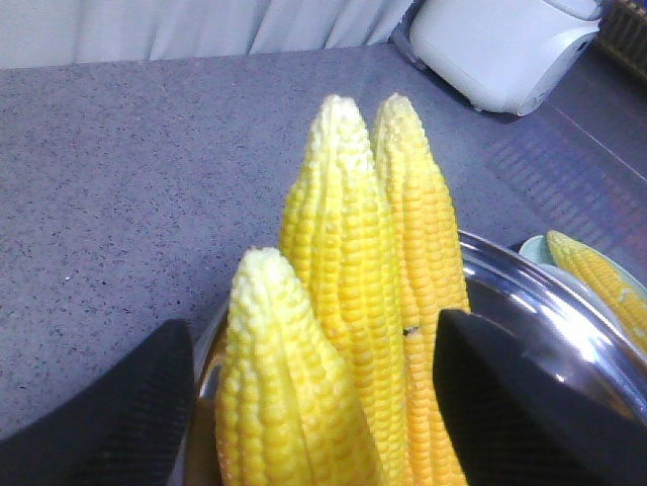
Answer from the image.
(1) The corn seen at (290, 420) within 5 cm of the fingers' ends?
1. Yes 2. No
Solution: 1
